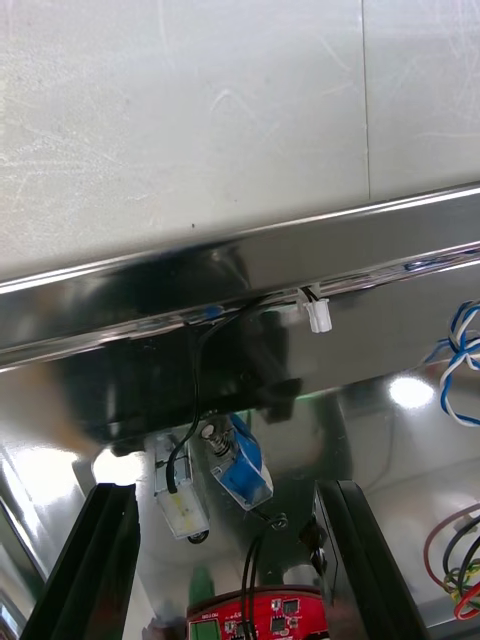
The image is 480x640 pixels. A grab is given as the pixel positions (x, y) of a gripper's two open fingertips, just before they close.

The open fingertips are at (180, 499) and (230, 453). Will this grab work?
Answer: No

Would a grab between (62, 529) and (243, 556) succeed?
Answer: No

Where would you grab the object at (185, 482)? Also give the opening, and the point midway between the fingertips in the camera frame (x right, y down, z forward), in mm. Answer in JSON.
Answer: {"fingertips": [[138, 533], [277, 415]], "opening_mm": 58, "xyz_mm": [-8, 50, 118]}

